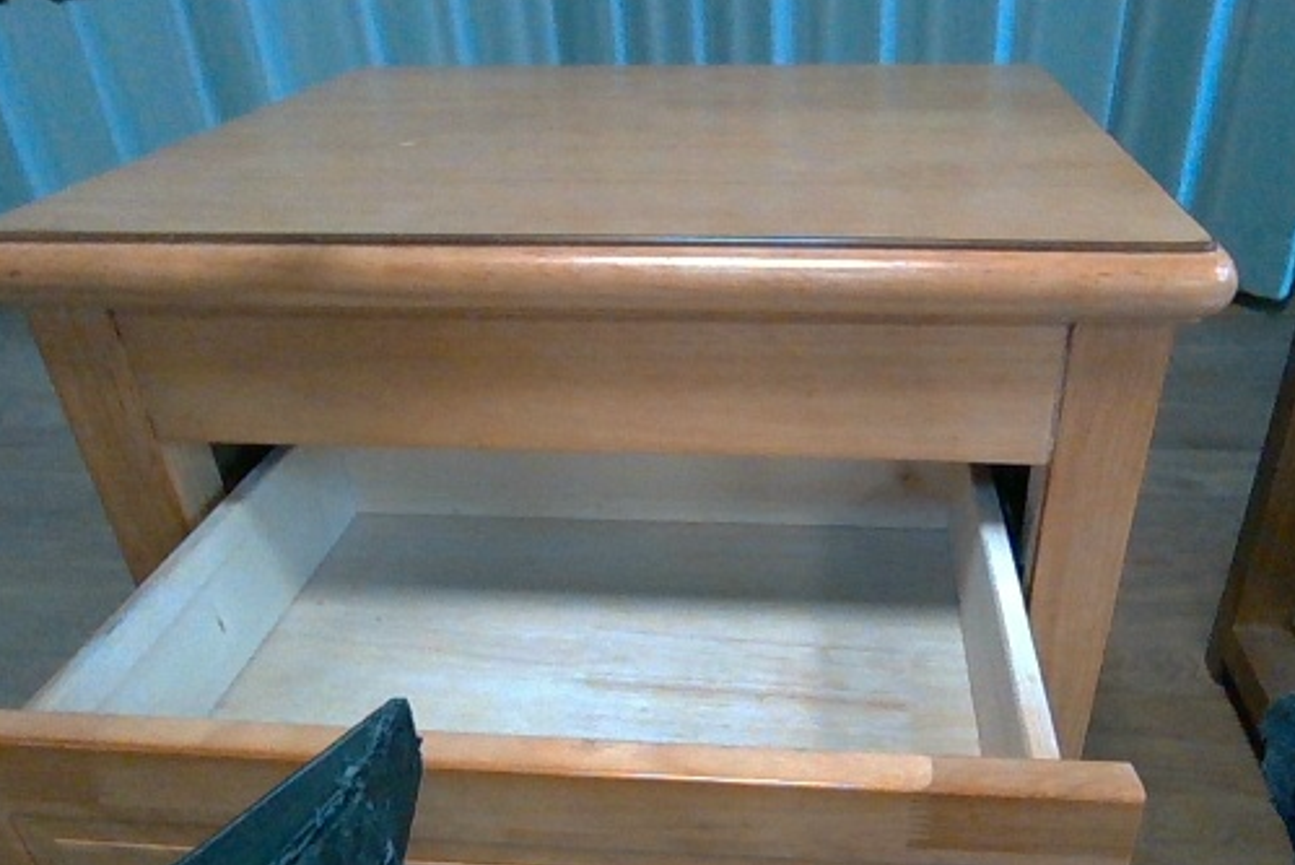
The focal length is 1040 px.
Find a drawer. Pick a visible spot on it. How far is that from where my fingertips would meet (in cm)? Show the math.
Where the fingertips would meet: at (822, 725), depth ~ 10.0 cm
Drawer: at (743, 764), depth ~ 27.8 cm
Ahead = object depth - fingertip depth = 27.8 - 10.0 = 17.8 cm
Right of the fingertips ~ -0.7 cm
Down from the fingertips ~ 5.1 cm
Total distance = sqrt(ahead**2 + right**2 + down**2) = sqrt(17.8**2 + (-0.7)**2 + 5.1**2) = 18.5 cm
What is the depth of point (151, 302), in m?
0.39
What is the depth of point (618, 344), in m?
0.39
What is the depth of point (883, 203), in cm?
40.3
